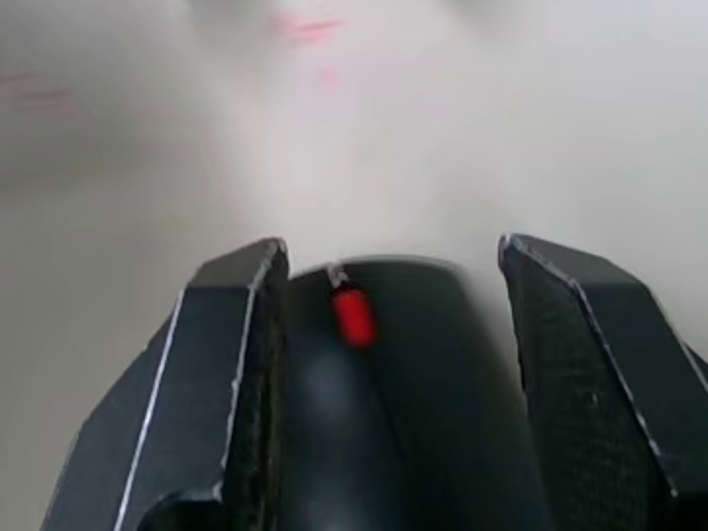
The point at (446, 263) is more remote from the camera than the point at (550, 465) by 10.2 centimetres.
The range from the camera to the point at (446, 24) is 23.5 centimetres.
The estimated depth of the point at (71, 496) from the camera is 6.0 centimetres.
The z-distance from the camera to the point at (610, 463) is 6.8 centimetres.
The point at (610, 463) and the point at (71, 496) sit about 4.5 centimetres from each other.
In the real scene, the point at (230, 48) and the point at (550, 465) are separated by 18.3 centimetres, point to point.
